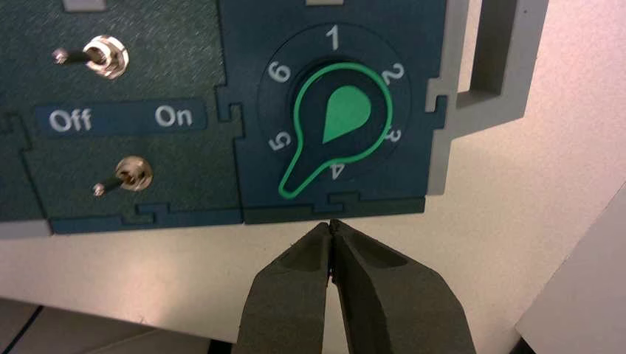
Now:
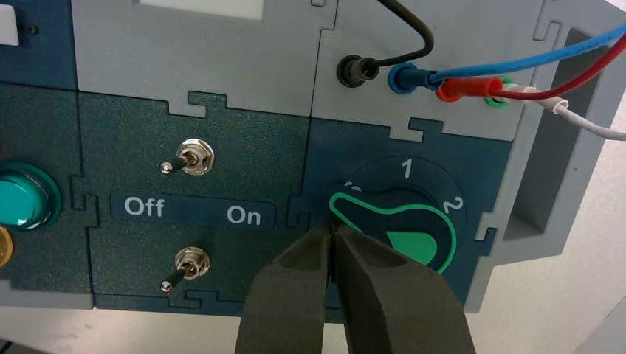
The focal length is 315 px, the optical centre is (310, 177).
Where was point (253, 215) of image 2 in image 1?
[183, 114]
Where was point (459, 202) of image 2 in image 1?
[399, 70]
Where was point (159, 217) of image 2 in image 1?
[89, 130]
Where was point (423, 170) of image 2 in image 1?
[351, 38]
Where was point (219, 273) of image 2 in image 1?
[164, 182]
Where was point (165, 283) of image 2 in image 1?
[97, 187]
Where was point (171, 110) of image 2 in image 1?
[67, 7]
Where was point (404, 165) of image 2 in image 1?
[329, 35]
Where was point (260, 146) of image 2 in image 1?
[170, 34]
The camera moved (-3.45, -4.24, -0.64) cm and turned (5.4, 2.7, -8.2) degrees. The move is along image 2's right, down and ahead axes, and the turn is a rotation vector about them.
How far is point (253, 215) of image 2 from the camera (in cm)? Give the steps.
Match in image 1: (183, 114)
Lens distortion: small
With the camera's turn undone = (183, 114) rotated by (-5.4, -2.7, 8.2) degrees = (176, 125)
Parallax in y = 125 − 215 = -90 px
Pixels from centre = 125 − 177 = -52 px
Depth = (focal length × move down − pixels from centre × move ahead) ÷ parallax = (315 × (-4.24) − (-52) × (-0.64)) ÷ (-90) = (-1335.6 − 33.28) ÷ (-90) = -1368.88 ÷ (-90) = 15.2 cm
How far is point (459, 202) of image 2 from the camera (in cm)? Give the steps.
Match in image 1: (399, 70)
Lens distortion: small
With the camera's turn undone = (399, 70) rotated by (-5.4, -2.7, 8.2) degrees = (393, 115)
Parallax in y = 115 − 202 = -87 px
Pixels from centre = 115 − 177 = -62 px
Depth = (focal length × move down − pixels from centre × move ahead) ÷ parallax = (315 × (-4.24) − (-62) × (-0.64)) ÷ (-87) = (-1335.6 − 39.68) ÷ (-87) = -1375.28 ÷ (-87) = 15.8 cm
